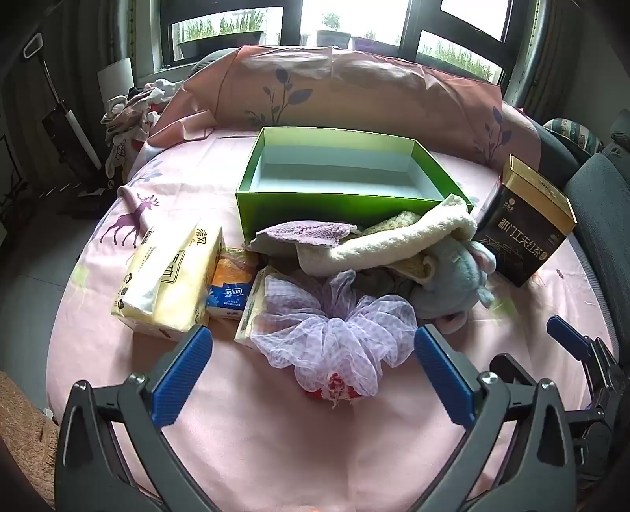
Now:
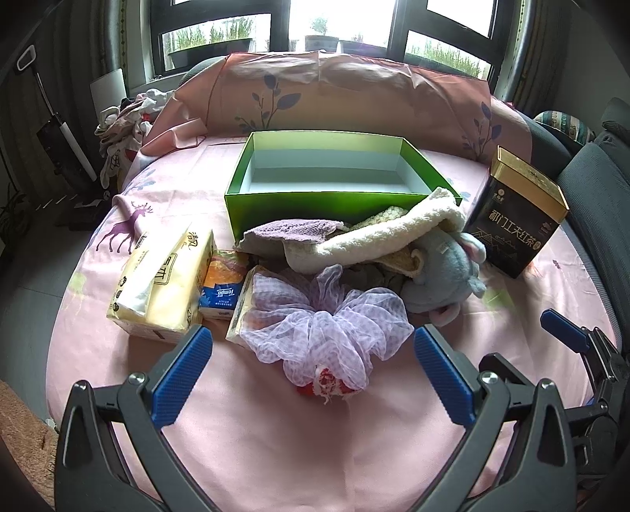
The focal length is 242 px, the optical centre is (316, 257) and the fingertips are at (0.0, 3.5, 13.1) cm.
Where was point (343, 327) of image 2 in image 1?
[357, 335]
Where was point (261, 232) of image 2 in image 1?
[274, 233]
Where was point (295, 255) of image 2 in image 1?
[308, 259]
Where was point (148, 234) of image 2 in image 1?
[155, 229]
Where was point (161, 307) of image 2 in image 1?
[168, 306]
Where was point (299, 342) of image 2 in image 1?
[313, 349]
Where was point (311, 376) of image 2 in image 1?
[322, 382]
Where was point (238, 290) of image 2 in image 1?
[248, 291]
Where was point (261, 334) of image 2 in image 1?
[273, 338]
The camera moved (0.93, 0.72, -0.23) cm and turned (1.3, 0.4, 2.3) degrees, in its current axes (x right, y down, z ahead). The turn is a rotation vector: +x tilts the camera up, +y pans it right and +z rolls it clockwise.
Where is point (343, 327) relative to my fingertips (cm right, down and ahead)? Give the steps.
Match in image 1: (357, 335)
Lens distortion: small
Corrected for the turn = (357, 335) rotated by (-1.3, -0.4, -2.3) degrees = (359, 339)
Parallax in x = 359 - 343 = 16 px
Pixels from centre = 359 - 316 = 43 px
Depth = (focal length · move right - pixels from centre · move ahead) / parallax = (242 · 0.93 - 43 · (-0.23)) / 16 = (225.06 - (-9.89)) / 16 = 234.95 / 16 = 14.7 cm
Right of the camera ≈ 1.7 cm
Down from the camera ≈ 4.4 cm
Offset = (right, down, depth) - fingertips = (1.7, 4.4, 14.7) - (0.0, 3.5, 13.1) = (1.7, 0.9, 1.6) cm
Would closing now pinch that exact spot? maybe
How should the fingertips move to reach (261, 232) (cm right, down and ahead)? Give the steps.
Match in image 1: (274, 233)
Lens distortion: small
Corrected for the turn = (274, 233) rotated by (-1.3, -0.4, -2.3) degrees = (272, 240)
Parallax in x = 272 - 261 = 11 px
Pixels from centre = 272 - 316 = -44 px
Depth = (focal length · move right - pixels from centre · move ahead) / parallax = (242 · 0.93 - (-44) · (-0.23)) / 11 = (225.06 - 10.12) / 11 = 214.94 / 11 = 19.5 cm
Right of the camera = (x - centre x) · depth / focal length = (261 - 316) · 19.5 / 242 = -4.4 cm
Down from the camera = (y - centre y) · depth / focal length = (232 - 257) · 19.5 / 242 = -2.0 cm
Offset = (right, down, depth) - fingertips = (-4.4, -2.0, 19.5) - (0.0, 3.5, 13.1) = (-4.4, -5.5, 6.4) cm
Would closing now pinch that exact spot? no
